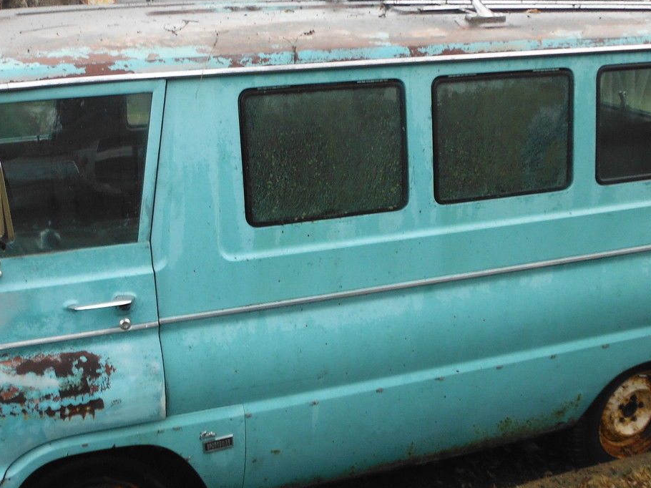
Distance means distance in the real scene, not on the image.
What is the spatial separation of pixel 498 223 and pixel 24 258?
6.53ft

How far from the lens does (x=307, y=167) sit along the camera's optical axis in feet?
12.7

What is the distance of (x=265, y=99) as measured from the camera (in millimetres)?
3757

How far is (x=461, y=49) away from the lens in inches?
161

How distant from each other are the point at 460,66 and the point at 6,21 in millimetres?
1855

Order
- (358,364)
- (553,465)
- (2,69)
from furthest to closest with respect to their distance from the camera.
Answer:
(553,465), (358,364), (2,69)

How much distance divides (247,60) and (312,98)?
31 cm

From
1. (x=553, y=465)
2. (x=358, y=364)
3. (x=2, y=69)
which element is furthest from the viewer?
(x=553, y=465)

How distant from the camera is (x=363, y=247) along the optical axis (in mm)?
3940

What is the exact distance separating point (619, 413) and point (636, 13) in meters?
1.98

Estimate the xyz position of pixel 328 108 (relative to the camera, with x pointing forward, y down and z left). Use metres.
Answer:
(3.87, -0.54, -0.01)

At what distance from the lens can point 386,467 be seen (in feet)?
14.0

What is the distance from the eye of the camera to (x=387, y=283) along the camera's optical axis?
4008 millimetres

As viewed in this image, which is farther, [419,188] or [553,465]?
[553,465]

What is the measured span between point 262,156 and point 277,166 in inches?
2.9

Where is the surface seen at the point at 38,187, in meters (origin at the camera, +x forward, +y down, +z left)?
(3.48, -0.20, 1.04)

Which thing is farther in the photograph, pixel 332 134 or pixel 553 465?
pixel 553 465

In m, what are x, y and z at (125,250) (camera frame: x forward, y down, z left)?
(3.57, 0.02, 0.75)

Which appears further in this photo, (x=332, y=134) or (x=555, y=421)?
(x=555, y=421)

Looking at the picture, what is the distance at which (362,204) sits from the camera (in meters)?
3.96

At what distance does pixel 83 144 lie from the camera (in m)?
3.48

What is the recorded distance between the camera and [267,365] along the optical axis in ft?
12.5

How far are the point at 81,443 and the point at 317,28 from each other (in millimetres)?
1893
